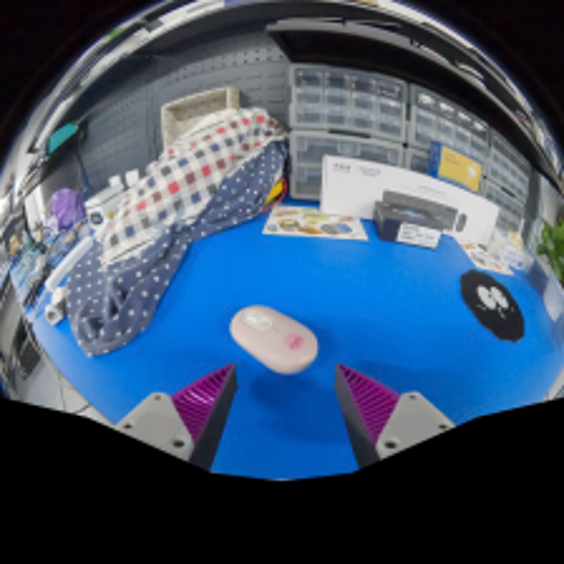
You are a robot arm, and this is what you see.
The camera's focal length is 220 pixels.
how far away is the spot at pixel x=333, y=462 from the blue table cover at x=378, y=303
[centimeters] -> 21.5 centimeters
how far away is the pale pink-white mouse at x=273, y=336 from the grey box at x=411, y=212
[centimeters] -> 41.1 centimeters
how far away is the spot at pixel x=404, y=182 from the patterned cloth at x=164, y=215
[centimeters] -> 50.5 centimeters
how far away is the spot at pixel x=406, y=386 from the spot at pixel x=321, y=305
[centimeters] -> 15.1 centimeters
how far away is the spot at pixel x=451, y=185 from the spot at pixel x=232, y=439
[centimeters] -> 62.7 centimeters
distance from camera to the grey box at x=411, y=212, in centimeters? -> 41.2 centimeters
